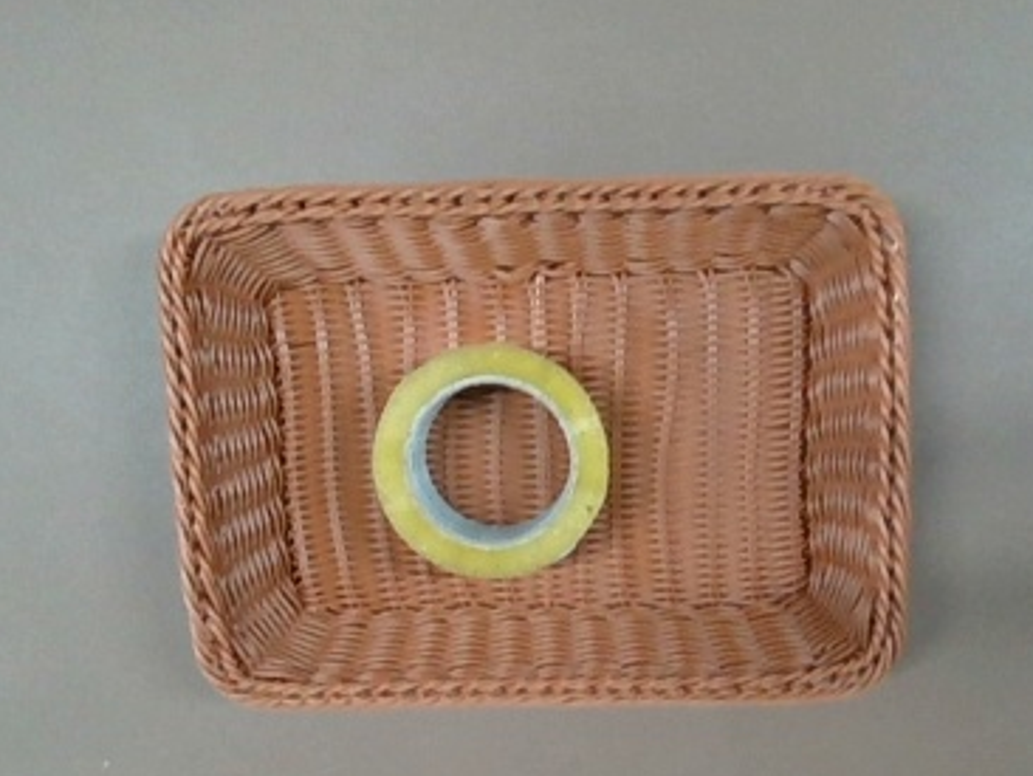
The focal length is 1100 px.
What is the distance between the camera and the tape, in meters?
It's 0.571 m away.
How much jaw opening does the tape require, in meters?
It measures about 0.113 m.
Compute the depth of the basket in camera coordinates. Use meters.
Its depth is about 0.536 m.
